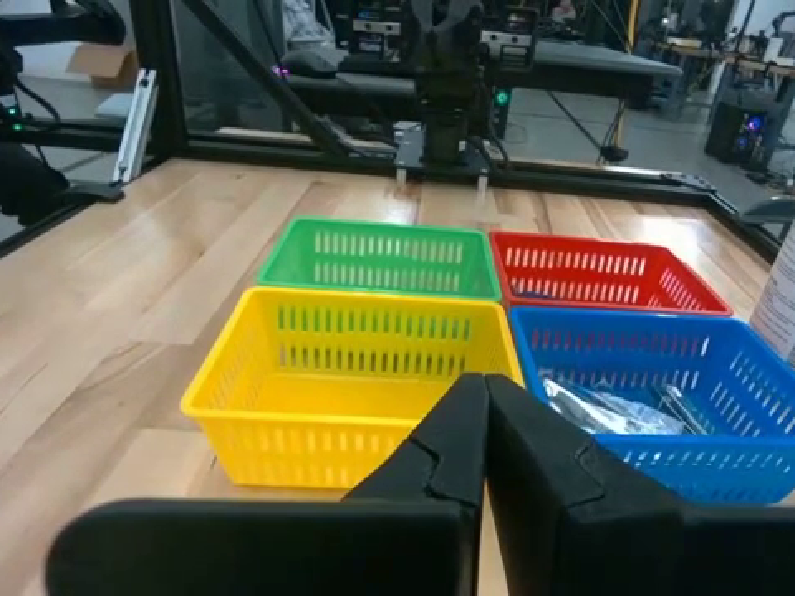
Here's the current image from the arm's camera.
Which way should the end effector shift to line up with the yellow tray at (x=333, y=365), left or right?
Left
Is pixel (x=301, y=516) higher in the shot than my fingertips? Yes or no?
No
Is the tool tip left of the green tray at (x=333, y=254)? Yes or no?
No
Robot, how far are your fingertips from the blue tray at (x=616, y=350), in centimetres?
25.2 cm
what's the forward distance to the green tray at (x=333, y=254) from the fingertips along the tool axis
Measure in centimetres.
31.7 cm
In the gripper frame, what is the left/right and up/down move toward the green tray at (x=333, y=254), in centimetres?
Left: 9.7 cm, down: 5.9 cm
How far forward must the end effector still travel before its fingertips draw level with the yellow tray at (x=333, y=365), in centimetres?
20.4 cm
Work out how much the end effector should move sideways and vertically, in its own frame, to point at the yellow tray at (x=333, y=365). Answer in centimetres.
Left: 7.8 cm, down: 9.9 cm
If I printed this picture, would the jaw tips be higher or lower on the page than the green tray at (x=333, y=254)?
Lower
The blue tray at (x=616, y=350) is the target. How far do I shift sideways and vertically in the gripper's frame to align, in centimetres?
Right: 10.0 cm, down: 9.2 cm
